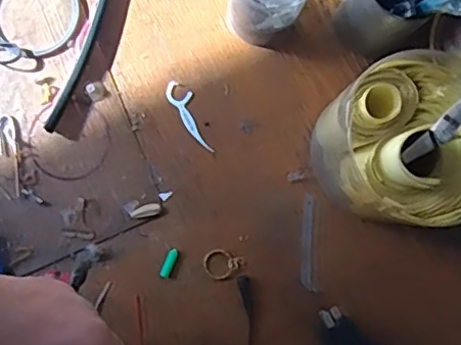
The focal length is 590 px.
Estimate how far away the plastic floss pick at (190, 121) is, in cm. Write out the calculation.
Opposite edges: (169, 81), (214, 152)
Real size ≈ 7.7 cm
Apparent size = √((214 - 169)² + (152 - 81)²) = 84 px
Depth = focal length · real size / apparent size = 590 · 7.7 / 84 = 54.1 cm
